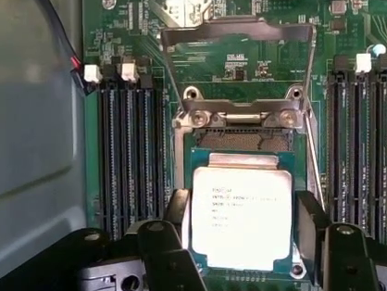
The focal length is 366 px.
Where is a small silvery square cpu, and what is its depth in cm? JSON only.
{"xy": [239, 216], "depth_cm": 14.5}
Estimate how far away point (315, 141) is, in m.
0.19
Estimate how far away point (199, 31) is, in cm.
14.1
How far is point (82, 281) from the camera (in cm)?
9.2
